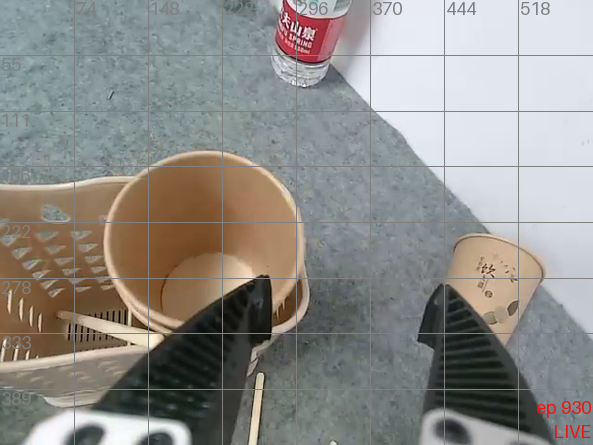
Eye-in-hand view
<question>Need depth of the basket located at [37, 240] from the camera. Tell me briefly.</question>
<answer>That's 22.4 centimetres.</answer>
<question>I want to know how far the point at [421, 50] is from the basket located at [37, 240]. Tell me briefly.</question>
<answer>approx 36.8 centimetres</answer>
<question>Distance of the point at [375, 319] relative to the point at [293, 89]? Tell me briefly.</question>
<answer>The distance is about 26.5 centimetres.</answer>
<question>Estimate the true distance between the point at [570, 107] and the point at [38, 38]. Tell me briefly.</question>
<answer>I get 50.4 centimetres.</answer>
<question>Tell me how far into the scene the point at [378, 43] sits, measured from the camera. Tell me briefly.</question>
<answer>I'd estimate 44.4 centimetres.</answer>
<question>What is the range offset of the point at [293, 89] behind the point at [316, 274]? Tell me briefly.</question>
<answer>10.9 centimetres.</answer>
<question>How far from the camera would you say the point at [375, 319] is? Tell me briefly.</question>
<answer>Roughly 35.4 centimetres from the viewpoint.</answer>
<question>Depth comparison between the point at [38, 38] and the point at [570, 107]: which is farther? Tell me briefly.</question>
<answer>The farther one is the point at [38, 38].</answer>
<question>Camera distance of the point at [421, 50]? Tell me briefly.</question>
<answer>Roughly 41.3 centimetres.</answer>
